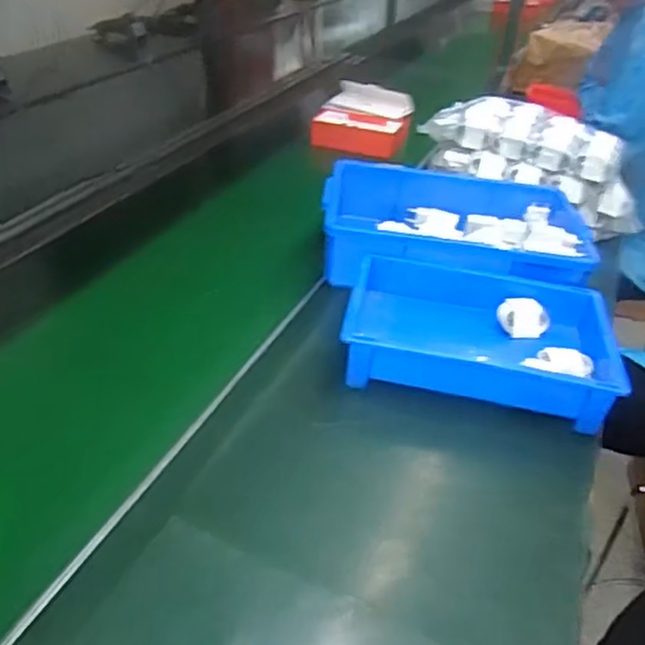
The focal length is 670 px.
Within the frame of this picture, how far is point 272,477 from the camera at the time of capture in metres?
0.633

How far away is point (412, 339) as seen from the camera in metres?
0.871

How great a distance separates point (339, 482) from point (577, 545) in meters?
0.230

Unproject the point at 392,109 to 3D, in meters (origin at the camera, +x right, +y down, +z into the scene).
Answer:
(0.154, -0.467, 1.478)

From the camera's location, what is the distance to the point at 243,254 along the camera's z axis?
1.069 meters

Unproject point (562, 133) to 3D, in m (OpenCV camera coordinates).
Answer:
(0.413, -0.326, 1.167)

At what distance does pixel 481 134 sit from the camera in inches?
44.96

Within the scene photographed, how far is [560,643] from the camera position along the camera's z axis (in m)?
0.527

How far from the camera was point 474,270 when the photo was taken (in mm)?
880

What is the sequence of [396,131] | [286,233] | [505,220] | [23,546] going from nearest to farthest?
[23,546] < [505,220] < [286,233] < [396,131]

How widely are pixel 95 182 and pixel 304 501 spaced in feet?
2.571

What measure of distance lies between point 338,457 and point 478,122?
711mm

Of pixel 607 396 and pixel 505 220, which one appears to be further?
pixel 505 220

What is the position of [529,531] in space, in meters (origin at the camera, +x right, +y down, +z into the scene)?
(0.199, 0.200, 0.639)

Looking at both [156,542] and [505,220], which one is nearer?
[156,542]

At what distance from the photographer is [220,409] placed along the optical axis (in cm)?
69.4

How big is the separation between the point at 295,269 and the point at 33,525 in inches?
21.85

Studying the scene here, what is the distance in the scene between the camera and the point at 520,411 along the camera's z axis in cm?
77.7

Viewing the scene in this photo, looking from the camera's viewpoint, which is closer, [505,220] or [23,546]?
[23,546]

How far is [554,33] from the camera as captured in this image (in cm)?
181.7

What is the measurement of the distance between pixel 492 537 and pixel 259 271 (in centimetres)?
56.6

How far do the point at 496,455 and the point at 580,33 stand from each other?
150.4cm

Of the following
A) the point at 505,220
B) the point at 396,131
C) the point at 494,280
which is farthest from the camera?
the point at 396,131
